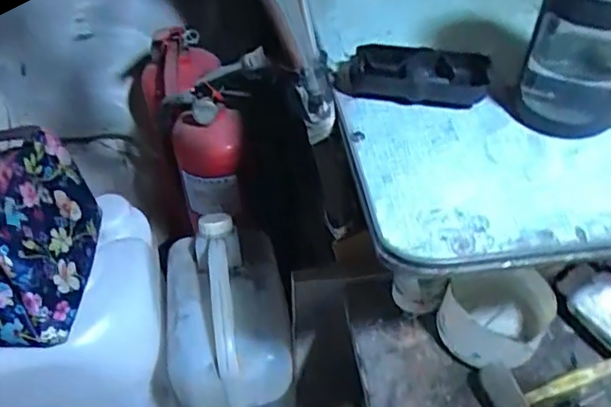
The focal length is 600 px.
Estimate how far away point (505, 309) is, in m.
0.528
